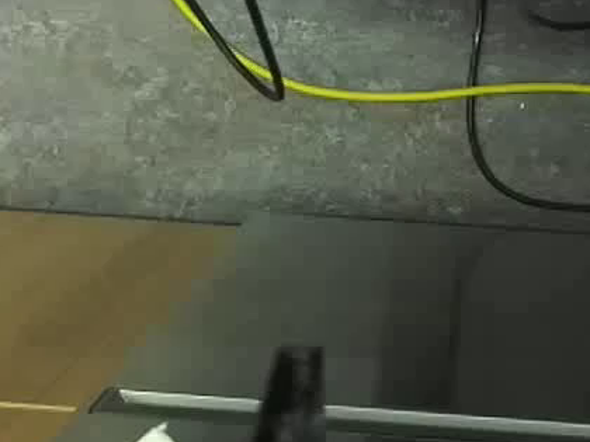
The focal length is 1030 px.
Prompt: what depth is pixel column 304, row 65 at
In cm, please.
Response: 122.6 cm

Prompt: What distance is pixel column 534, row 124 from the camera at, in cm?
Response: 120.1 cm

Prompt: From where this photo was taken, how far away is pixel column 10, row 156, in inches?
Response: 51.1 in

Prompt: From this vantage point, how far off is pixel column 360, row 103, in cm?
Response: 122.5 cm

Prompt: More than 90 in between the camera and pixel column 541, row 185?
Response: Nope

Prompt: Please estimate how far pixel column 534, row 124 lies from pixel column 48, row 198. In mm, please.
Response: 598 mm

